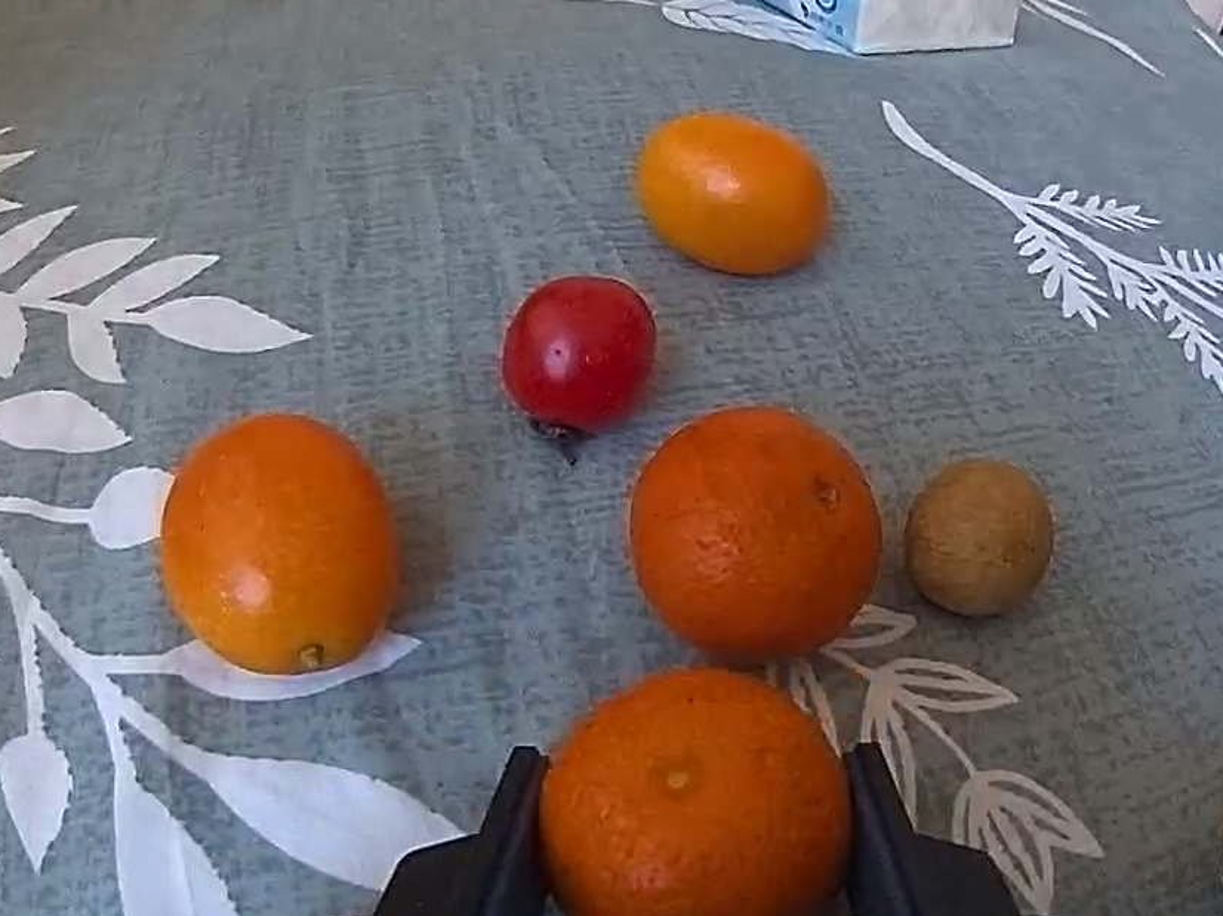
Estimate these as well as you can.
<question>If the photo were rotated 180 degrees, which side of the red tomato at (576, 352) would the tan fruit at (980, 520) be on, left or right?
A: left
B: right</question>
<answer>A: left</answer>
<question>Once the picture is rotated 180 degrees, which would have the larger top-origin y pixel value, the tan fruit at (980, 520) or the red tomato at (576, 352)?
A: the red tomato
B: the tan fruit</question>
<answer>A: the red tomato</answer>
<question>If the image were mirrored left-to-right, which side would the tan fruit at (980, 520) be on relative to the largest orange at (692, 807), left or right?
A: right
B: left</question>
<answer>B: left</answer>
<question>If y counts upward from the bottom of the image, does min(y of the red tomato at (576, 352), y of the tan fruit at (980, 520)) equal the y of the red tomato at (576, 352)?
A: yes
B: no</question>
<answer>B: no</answer>
